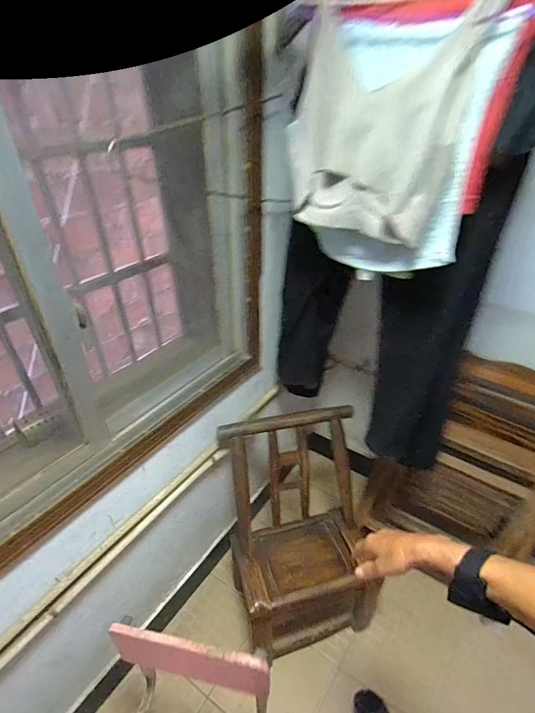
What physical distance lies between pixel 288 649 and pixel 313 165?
1.386 m

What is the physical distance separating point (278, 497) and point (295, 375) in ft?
1.351

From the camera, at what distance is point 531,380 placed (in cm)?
123.3

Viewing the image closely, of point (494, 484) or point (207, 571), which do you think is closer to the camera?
point (494, 484)

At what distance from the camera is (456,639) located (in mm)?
1135

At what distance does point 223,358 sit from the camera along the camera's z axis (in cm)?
111.4

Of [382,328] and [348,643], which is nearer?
[382,328]

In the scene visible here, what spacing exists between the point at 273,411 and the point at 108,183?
2.728 ft

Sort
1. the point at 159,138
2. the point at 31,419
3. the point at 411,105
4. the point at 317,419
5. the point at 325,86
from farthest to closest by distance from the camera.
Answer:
the point at 317,419 → the point at 159,138 → the point at 31,419 → the point at 325,86 → the point at 411,105

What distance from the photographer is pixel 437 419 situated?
93.2 cm

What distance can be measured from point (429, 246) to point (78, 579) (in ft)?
3.270

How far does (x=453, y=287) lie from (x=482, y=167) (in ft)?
0.695

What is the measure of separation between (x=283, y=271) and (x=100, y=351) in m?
0.532

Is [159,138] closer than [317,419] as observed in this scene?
Yes

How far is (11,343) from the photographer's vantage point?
82.8 cm

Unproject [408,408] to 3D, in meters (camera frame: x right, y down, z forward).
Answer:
(0.374, 0.148, 0.983)

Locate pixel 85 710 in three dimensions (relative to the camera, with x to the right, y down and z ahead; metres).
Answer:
(-0.530, 1.032, 0.955)

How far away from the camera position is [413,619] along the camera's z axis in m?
1.212

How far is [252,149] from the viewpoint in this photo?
3.055ft

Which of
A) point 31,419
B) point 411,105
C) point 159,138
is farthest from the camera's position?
point 159,138

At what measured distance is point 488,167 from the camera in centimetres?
62.8

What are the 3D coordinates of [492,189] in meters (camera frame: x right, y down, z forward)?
(0.372, -0.263, 0.668)

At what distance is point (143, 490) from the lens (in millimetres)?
909
